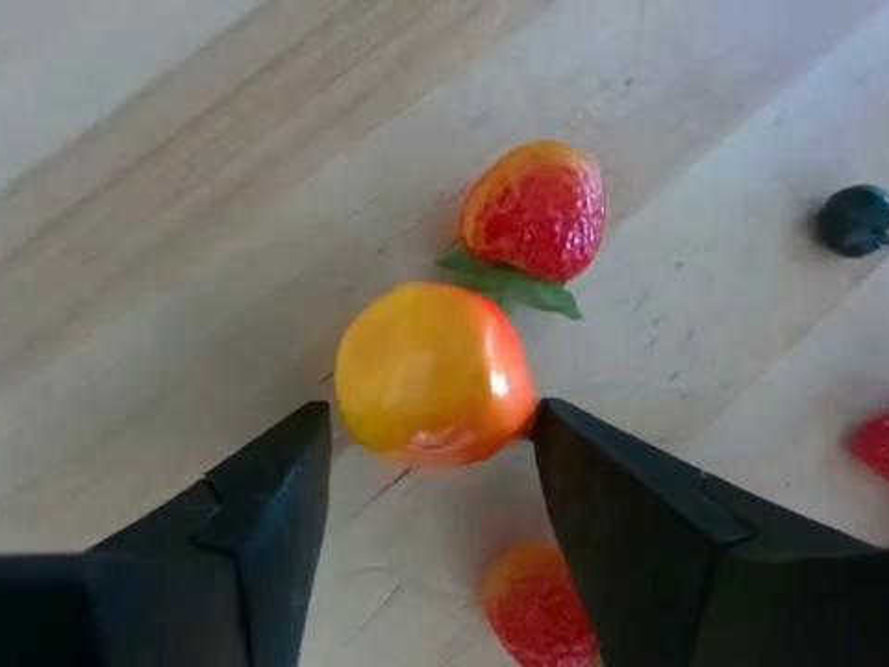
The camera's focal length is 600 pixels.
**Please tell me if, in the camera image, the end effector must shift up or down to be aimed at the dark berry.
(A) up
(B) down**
(A) up

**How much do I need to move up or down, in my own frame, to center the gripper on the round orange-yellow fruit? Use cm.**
1.6 cm up

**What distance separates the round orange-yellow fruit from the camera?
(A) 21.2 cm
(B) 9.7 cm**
(B) 9.7 cm

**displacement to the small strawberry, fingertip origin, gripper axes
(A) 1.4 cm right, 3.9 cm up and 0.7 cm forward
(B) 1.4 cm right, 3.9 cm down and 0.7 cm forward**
(A) 1.4 cm right, 3.9 cm up and 0.7 cm forward

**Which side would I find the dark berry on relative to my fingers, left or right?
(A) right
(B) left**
(A) right

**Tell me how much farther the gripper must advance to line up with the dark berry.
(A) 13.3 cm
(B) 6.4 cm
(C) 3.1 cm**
(C) 3.1 cm

